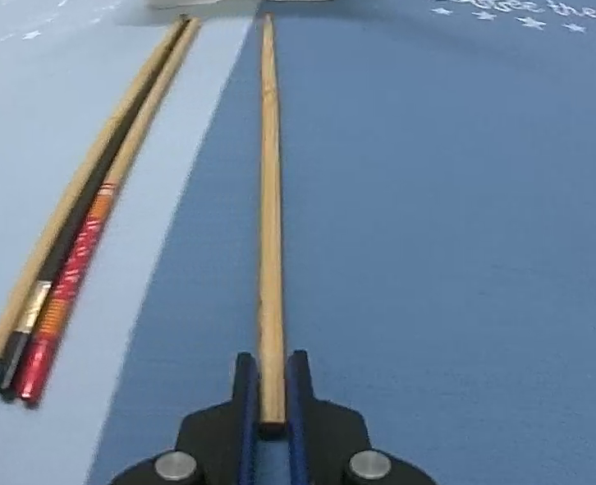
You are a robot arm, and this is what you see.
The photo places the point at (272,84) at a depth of 0.22 metres.
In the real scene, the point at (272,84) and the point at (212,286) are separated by 0.11 metres, point to point.
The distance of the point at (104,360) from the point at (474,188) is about 0.13 metres.
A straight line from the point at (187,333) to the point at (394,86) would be 0.14 metres long.
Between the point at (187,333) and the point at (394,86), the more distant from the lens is the point at (394,86).
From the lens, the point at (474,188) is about 0.17 metres away.
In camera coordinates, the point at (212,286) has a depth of 0.15 metres.
